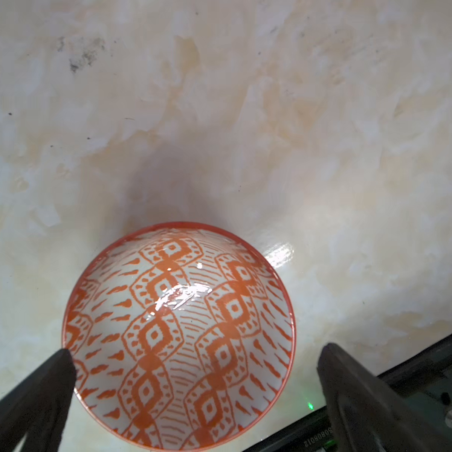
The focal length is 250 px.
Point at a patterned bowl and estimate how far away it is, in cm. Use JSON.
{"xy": [182, 298], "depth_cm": 17.4}
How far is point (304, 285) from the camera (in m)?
0.186
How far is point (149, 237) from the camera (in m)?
0.125
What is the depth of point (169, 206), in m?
0.175
